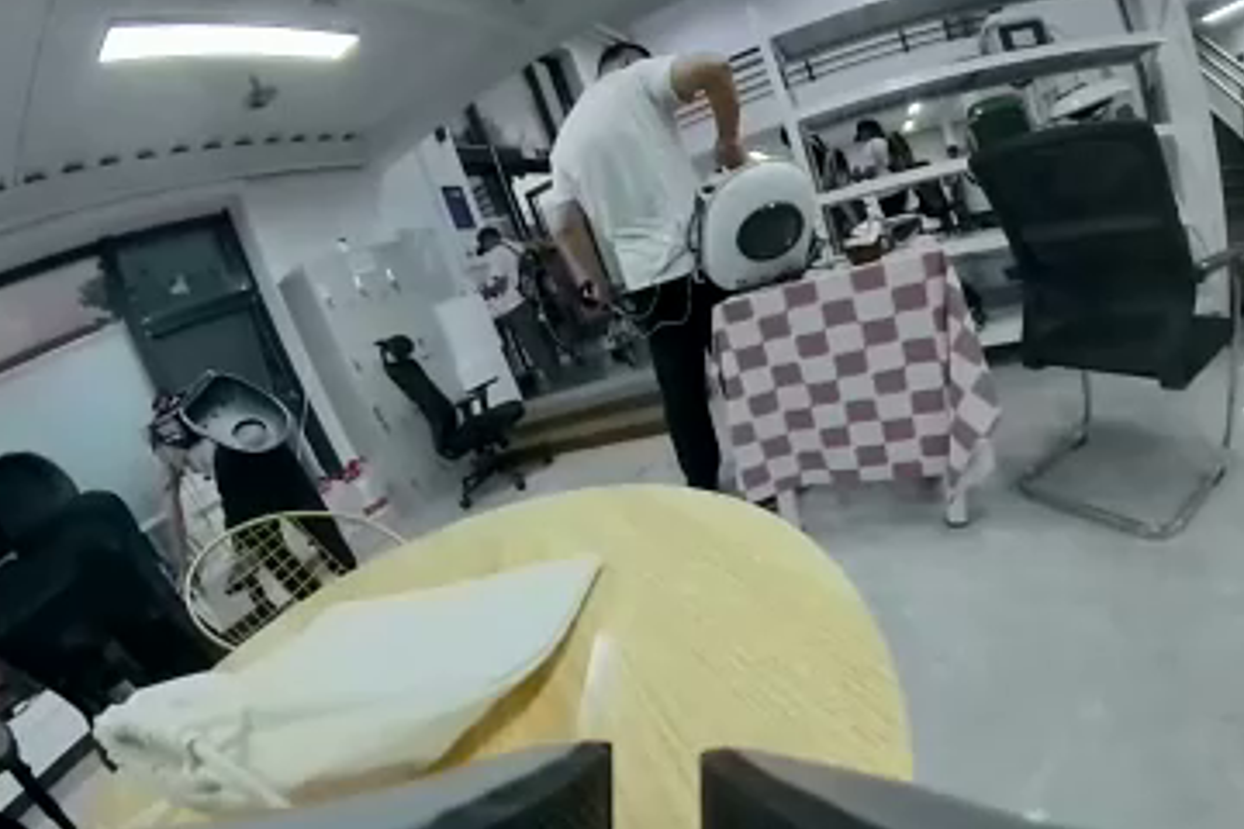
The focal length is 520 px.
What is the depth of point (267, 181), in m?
3.099
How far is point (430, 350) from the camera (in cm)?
384.5
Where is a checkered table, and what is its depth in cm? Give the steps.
Position in the image: (844, 385)
Edge pixels: (718, 440), (985, 369)
Apparent size = √((985 − 718)² + (440 − 369)²) = 276 px
Real size ≈ 75.1 cm
Distance from the camera = focal length × real size / apparent size = 520 × 75.1 / 276 = 141.5 cm
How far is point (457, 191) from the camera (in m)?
4.823
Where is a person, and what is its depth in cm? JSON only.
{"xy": [637, 191], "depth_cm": 153.9}
